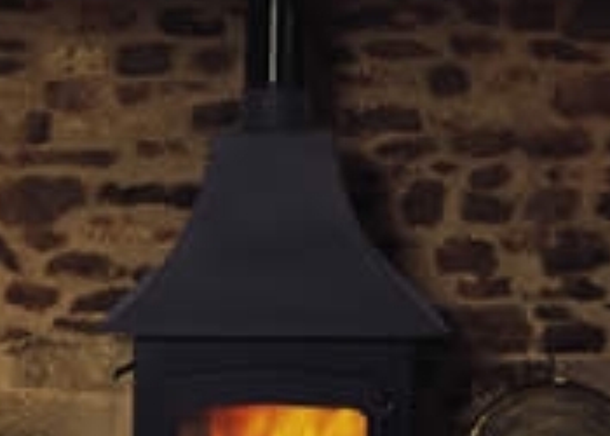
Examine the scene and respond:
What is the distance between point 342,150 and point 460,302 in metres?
0.55

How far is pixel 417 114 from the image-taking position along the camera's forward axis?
447cm

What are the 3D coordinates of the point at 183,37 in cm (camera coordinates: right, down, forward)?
(-35, -52, 447)

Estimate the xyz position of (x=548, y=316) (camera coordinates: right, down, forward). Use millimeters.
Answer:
(690, 280, 4461)

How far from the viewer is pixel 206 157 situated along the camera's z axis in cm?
445

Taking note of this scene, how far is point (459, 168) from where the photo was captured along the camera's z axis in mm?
4464

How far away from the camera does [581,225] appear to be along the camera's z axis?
446 cm

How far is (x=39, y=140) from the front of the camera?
14.6 ft

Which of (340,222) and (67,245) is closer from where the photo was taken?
(340,222)

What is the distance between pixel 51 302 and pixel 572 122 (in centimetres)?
157

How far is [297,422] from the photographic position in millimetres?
3791

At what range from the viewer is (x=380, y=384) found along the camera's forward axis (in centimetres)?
369

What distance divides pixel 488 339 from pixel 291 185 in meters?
0.98

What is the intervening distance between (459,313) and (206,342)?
1031 millimetres

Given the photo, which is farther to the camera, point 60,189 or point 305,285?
point 60,189

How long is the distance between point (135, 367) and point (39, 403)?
0.85 meters

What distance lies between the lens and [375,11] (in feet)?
14.7

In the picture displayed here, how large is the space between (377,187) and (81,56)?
93cm

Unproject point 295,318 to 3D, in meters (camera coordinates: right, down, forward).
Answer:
(-0.02, 0.23, 3.63)

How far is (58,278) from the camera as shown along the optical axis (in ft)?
14.6

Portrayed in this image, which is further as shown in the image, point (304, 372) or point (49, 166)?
point (49, 166)
